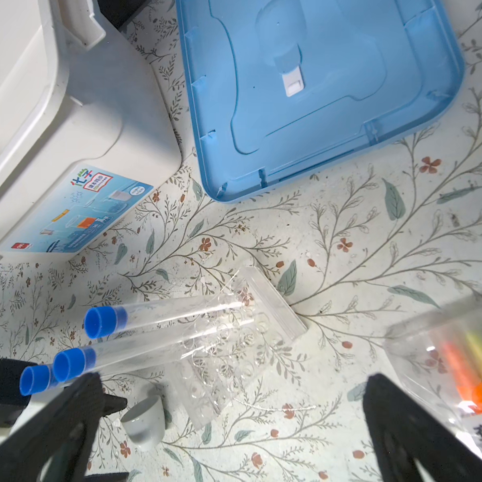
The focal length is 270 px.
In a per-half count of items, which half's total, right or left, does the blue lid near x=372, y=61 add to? right
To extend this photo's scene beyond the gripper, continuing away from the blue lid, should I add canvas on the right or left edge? left
